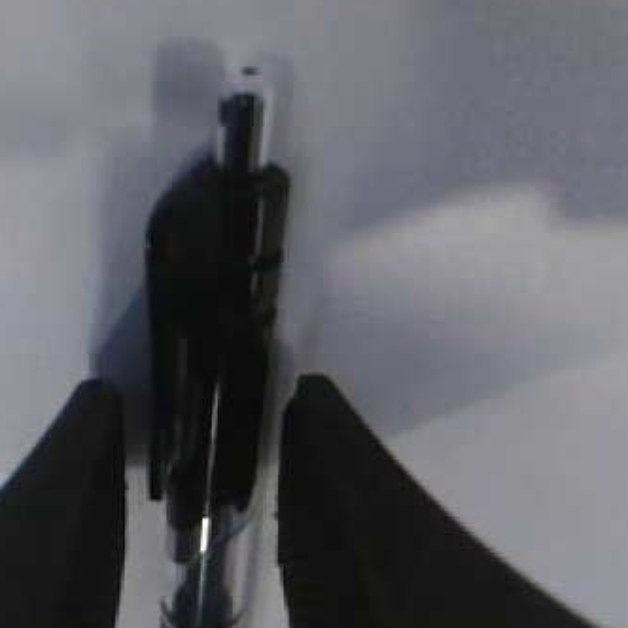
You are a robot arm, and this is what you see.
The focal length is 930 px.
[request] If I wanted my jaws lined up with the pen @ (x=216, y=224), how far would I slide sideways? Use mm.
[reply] For the fingers to line up with the pen, the hand should shift 2 mm right.
